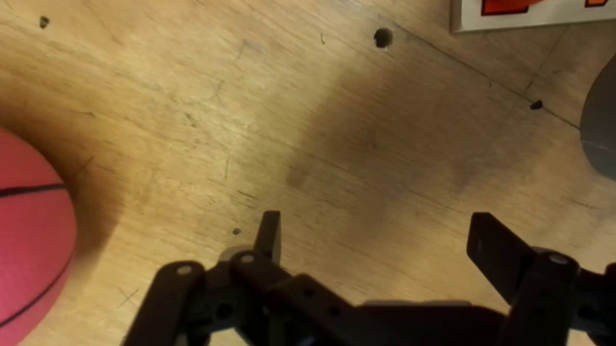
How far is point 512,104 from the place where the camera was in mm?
188

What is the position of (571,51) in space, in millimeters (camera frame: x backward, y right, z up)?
(-180, 134, 63)

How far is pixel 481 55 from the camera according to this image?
0.181 meters

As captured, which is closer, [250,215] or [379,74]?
[379,74]

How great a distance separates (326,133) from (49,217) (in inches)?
5.26

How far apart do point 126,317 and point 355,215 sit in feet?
0.522

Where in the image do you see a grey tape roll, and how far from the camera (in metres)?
(601, 129), 0.182 metres

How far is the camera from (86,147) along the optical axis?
0.193m

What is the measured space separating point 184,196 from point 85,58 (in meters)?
0.086

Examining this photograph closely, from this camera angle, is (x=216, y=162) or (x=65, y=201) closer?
(x=65, y=201)

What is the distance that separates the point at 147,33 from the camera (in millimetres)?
177

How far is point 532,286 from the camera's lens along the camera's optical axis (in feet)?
0.313

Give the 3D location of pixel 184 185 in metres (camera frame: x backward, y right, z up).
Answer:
(-0.200, -0.071, -0.006)

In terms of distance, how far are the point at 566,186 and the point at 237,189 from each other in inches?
7.37

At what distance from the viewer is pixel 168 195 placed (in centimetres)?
20.1

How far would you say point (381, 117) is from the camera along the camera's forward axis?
0.190 metres

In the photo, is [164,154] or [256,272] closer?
[256,272]

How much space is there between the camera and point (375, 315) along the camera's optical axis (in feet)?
0.297
